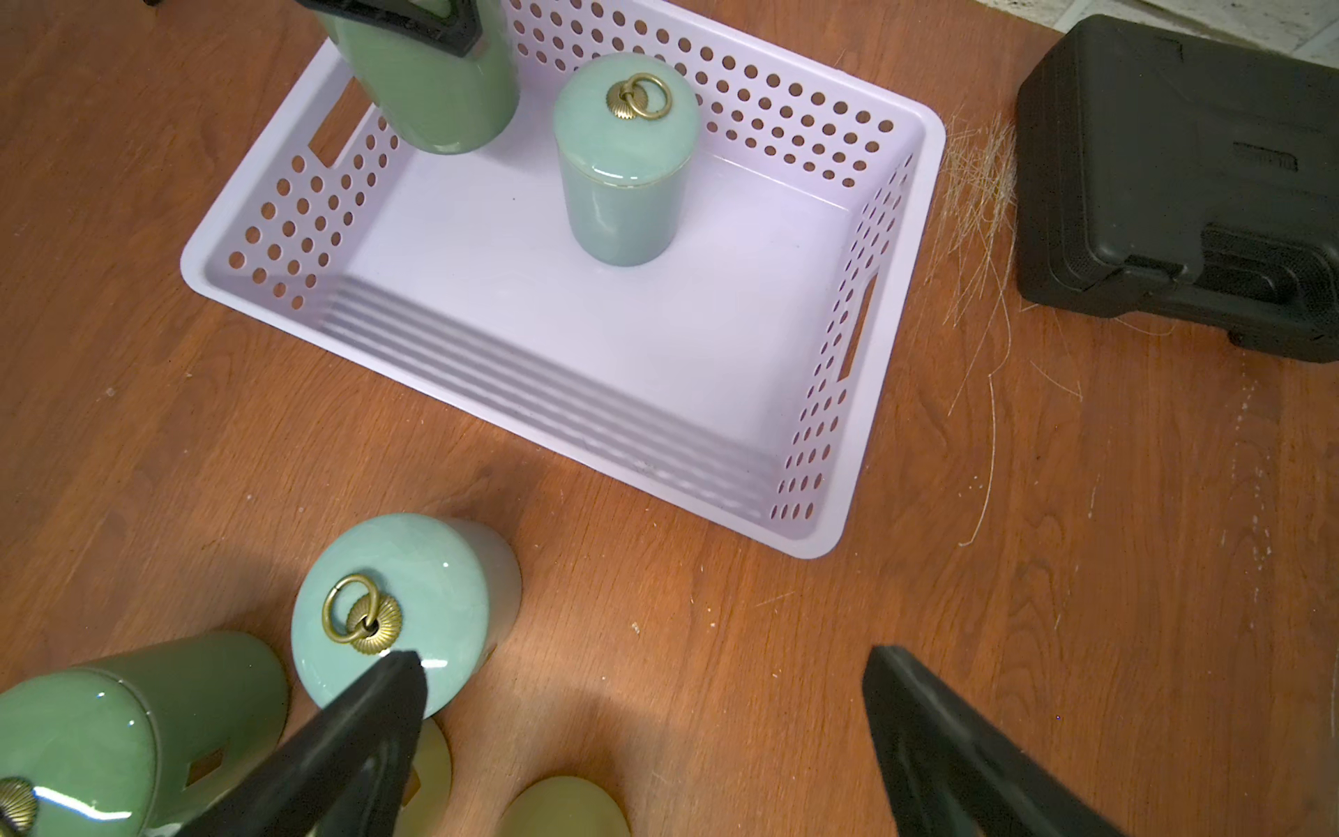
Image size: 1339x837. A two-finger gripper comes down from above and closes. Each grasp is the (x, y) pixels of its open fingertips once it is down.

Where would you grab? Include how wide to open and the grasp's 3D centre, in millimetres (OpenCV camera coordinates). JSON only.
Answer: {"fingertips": [[547, 136], [705, 149]], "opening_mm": 90, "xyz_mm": [-12, -144, 269]}

